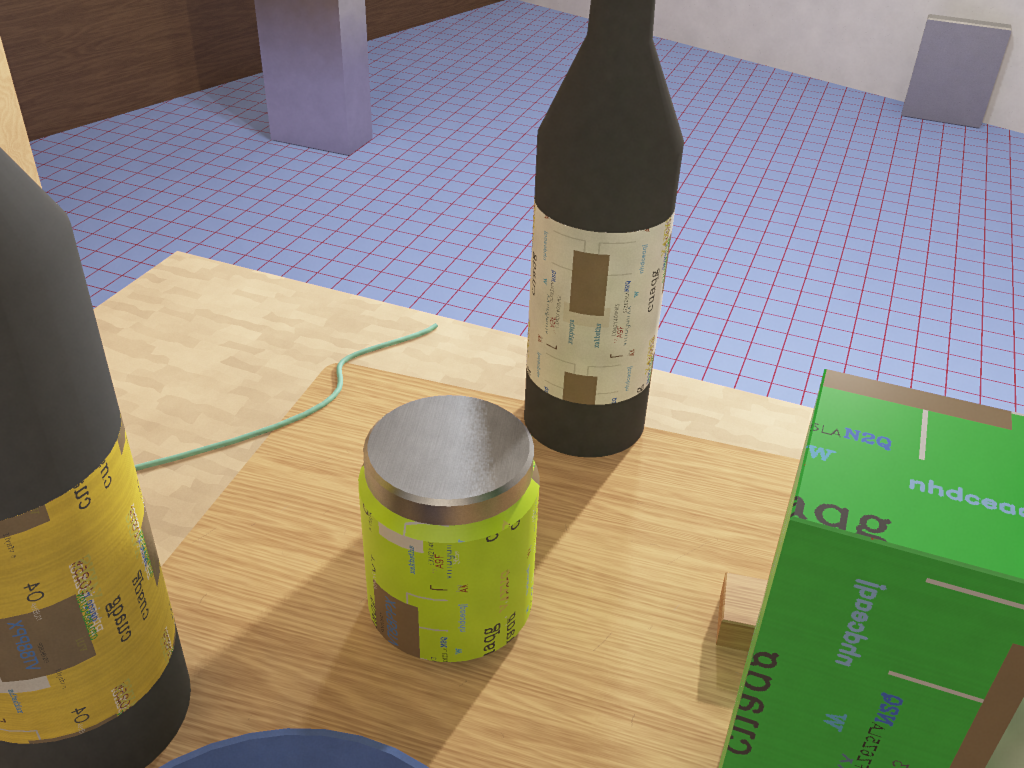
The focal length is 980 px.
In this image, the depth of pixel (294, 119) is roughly 255.1cm.
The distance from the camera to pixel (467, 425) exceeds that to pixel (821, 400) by 13.9cm.
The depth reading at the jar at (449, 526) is 41.3cm.
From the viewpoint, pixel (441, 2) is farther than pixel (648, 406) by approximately 288.1cm.
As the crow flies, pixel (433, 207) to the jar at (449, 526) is 198.1cm.
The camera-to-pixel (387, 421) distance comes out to 44.4cm.
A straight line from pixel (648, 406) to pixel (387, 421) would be 23.6cm long.
